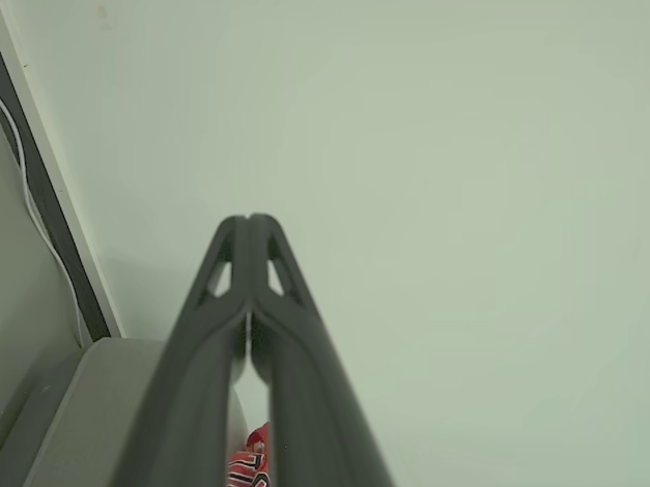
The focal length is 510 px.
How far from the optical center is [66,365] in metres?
0.644

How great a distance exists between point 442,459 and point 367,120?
771 mm

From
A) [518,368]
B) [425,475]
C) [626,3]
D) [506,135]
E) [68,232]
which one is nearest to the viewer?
[626,3]

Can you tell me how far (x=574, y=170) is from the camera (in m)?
0.642

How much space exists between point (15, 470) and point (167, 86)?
0.483 metres

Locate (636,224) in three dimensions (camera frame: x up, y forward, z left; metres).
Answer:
(0.025, 0.692, -0.378)

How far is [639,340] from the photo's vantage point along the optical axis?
2.729 feet

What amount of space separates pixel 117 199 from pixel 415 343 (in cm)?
51.9

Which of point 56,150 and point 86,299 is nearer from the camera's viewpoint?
point 56,150

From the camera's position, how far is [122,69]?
0.562m

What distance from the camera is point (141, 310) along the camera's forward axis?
33.75 inches

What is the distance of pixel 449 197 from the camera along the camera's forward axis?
676 mm

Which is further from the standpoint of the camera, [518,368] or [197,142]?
[518,368]

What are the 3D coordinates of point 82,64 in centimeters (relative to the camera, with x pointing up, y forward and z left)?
(21.5, 55.6, 28.9)

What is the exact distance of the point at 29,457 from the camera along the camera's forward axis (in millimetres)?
546

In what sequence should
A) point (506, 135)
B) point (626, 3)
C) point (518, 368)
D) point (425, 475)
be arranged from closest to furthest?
point (626, 3)
point (506, 135)
point (518, 368)
point (425, 475)

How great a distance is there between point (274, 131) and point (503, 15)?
273 mm

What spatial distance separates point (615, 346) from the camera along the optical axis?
841 mm

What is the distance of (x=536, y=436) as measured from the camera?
99.3 cm

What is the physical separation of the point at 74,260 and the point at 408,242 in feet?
1.686

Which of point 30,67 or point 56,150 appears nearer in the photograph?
point 30,67

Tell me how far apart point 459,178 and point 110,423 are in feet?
1.687

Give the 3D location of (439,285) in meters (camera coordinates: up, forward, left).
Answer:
(-0.060, 0.780, -0.160)
